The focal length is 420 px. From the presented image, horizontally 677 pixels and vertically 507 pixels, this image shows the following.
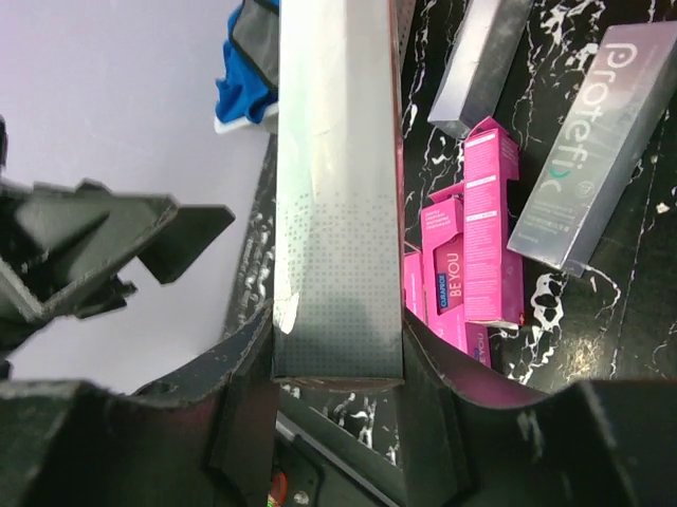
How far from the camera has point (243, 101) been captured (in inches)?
22.71

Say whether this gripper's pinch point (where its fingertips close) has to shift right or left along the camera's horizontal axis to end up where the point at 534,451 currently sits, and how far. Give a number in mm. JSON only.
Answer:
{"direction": "right", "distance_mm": 20}

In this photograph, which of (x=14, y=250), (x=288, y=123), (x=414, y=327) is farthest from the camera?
(x=14, y=250)

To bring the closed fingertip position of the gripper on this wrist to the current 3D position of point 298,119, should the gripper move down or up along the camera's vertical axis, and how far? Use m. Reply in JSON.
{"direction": "up", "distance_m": 0.063}

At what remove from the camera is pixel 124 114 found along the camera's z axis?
64.9cm

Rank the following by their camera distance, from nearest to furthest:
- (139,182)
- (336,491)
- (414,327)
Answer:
(414,327)
(336,491)
(139,182)

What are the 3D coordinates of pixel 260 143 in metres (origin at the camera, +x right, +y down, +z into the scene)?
(-0.151, -0.212, 0.761)

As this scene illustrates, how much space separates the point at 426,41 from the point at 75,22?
1.672ft

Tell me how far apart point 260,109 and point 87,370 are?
1.662 feet

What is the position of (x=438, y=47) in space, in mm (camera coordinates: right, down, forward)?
(108, -238, 464)

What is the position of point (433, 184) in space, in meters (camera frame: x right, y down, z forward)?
(0.093, -0.076, 0.427)

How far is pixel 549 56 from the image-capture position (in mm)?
356

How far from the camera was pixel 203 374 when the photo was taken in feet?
0.268

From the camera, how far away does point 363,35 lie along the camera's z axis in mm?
135

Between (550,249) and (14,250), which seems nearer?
(14,250)

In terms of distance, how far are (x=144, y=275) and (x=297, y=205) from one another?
659mm

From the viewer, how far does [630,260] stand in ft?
0.917

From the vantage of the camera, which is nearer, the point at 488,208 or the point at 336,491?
the point at 488,208

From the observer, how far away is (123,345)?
2.279ft

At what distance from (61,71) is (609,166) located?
0.701 metres

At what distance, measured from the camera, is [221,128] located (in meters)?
0.633

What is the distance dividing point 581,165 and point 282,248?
24.8 cm

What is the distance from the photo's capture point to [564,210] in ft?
0.928

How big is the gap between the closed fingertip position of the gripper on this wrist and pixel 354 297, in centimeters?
3.2

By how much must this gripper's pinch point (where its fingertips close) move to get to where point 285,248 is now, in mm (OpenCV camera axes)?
(-15, -22, -27)

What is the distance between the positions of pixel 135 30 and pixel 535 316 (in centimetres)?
70.2
